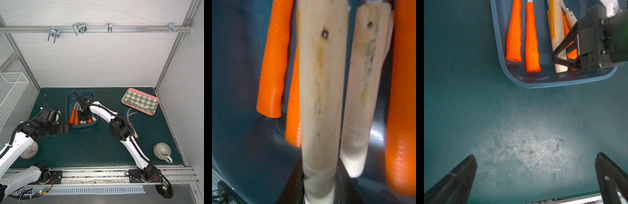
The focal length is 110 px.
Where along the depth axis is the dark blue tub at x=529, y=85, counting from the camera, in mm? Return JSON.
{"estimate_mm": 194}
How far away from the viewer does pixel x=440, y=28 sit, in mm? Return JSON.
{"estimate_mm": 235}
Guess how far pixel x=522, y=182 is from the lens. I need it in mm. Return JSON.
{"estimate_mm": 270}
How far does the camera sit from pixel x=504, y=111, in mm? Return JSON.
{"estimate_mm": 261}
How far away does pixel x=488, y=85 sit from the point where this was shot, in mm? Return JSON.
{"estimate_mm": 253}
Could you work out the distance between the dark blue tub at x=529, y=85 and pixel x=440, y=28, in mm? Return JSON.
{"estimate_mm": 213}
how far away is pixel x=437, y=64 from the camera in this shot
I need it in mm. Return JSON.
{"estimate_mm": 236}
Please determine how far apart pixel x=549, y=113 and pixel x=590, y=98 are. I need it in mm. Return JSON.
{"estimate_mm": 124}
